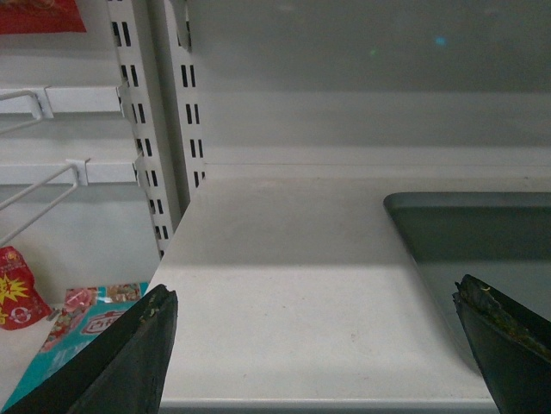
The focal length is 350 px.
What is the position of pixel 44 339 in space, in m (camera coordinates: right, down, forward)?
(-0.377, 0.201, 0.548)

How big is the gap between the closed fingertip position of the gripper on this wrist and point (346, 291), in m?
0.217

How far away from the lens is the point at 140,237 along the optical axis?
56.7 centimetres

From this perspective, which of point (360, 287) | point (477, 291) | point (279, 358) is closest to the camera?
point (477, 291)

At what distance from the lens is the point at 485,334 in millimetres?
86

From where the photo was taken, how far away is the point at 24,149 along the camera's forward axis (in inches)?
18.62

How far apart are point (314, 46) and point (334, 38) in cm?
2.6

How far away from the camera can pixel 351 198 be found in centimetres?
46.2

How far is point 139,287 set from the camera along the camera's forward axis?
1.923 ft

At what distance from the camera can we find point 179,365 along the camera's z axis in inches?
9.65

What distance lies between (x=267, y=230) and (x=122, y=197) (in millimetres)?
266

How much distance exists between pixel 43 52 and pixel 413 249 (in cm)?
48.5

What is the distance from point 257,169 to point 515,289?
34.6 cm

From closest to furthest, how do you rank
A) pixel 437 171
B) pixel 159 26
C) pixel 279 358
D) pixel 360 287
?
pixel 279 358 < pixel 360 287 < pixel 159 26 < pixel 437 171

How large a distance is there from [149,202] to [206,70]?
0.221 metres

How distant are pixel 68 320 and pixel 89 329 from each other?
0.221ft

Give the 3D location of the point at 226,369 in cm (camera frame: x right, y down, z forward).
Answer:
(-3.9, 10.9, 24.1)

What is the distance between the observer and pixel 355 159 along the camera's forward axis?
50.8 centimetres

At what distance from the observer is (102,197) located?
525 mm

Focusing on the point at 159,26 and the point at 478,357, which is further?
the point at 159,26

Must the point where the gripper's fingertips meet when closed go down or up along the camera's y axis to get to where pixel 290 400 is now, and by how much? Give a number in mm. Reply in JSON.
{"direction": "down", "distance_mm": 97}

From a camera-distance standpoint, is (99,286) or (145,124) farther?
(99,286)

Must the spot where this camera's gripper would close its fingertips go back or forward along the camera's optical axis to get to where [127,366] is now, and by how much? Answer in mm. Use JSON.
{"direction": "back", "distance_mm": 26}

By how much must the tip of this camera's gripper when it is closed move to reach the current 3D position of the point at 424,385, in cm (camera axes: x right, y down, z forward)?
(8.5, 9.1, 12.6)

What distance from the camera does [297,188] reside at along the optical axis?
1.604ft

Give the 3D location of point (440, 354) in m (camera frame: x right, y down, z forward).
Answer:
(0.114, 0.102, 0.248)

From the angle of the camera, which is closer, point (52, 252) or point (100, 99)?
point (100, 99)
